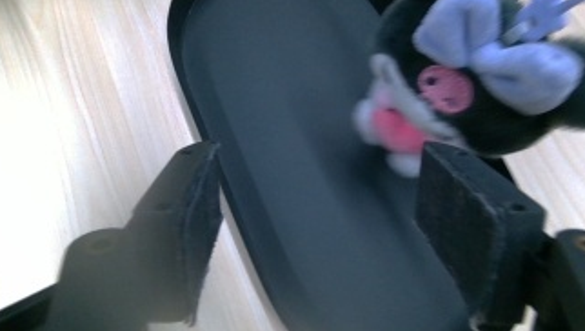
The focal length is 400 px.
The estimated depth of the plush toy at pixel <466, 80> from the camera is 15 cm.
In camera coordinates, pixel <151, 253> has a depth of 7 cm.
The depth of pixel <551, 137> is 27 cm.
